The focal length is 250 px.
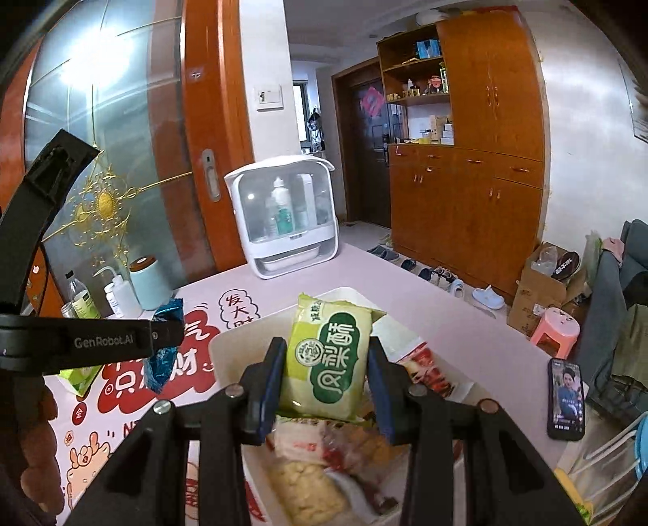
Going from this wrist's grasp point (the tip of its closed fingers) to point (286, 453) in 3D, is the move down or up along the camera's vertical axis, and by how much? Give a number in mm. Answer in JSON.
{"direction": "down", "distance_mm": 148}

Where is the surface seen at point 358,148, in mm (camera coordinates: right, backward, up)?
(445, -2953, 1733)

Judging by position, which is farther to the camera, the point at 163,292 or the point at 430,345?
the point at 163,292

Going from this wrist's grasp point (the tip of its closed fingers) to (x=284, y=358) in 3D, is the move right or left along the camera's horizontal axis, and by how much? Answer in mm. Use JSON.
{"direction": "left", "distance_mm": 19}

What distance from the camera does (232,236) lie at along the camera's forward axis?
0.732m

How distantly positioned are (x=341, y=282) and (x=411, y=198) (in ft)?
5.621

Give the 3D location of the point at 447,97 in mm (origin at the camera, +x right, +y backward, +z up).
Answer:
(941, -1344, 1395)

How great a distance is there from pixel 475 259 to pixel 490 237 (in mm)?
237

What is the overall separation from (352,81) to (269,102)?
269.7 cm

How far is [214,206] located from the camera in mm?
672

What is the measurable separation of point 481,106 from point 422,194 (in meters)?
0.923

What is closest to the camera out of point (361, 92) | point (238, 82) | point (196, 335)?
point (196, 335)

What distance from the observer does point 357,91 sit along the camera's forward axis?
2.495 metres

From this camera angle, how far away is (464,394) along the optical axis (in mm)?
209

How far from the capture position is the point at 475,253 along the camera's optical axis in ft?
5.285

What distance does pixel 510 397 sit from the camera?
0.257 m

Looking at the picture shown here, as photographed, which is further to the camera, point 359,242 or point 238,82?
point 359,242

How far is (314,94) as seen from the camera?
2786mm

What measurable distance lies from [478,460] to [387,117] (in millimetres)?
3023

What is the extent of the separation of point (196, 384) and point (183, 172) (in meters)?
0.586

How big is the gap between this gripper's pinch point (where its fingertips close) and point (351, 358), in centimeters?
2.6

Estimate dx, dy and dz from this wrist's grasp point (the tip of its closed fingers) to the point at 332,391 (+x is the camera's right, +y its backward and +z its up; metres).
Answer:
(0.002, 0.032, -0.011)

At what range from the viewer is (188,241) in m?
0.694

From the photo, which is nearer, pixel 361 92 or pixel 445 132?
pixel 445 132

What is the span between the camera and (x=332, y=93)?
8.494 ft

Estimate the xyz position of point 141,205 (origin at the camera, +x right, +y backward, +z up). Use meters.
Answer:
(-0.545, -0.566, 0.218)

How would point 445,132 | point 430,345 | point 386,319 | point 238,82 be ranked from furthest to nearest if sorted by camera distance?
point 445,132 > point 238,82 > point 430,345 > point 386,319
